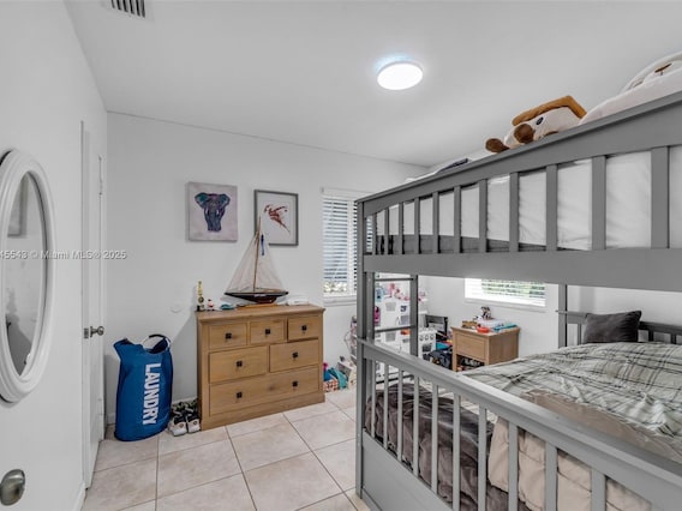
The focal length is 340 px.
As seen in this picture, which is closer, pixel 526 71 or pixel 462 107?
pixel 526 71

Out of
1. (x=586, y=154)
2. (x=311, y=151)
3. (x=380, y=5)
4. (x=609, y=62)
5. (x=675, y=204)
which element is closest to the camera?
(x=675, y=204)

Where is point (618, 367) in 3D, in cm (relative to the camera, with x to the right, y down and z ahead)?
(164, 66, 191)

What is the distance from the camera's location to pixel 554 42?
6.12 feet

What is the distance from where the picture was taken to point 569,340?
9.37 feet

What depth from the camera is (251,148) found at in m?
3.44

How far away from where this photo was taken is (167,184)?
123 inches

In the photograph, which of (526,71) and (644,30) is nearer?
(644,30)

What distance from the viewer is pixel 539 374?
193 centimetres

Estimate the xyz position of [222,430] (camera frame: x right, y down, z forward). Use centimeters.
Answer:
(-93, 139, 274)

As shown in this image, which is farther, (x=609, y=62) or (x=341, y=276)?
(x=341, y=276)

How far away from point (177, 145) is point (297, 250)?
4.85 feet

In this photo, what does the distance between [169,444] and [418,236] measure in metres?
2.39

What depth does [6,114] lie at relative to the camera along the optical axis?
1071 millimetres

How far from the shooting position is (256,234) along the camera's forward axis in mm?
3400

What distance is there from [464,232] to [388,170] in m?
3.13

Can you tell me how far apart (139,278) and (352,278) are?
215 centimetres

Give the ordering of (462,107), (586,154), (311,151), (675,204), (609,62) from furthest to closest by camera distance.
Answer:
(311,151) > (462,107) > (609,62) > (586,154) > (675,204)

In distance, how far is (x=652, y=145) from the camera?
0.71 metres

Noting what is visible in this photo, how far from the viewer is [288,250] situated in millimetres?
3619

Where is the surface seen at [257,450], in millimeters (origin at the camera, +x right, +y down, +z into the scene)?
(-585, 1384, 2426)

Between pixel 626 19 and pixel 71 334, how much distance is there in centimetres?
324

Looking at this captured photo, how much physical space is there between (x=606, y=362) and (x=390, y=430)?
1.40m
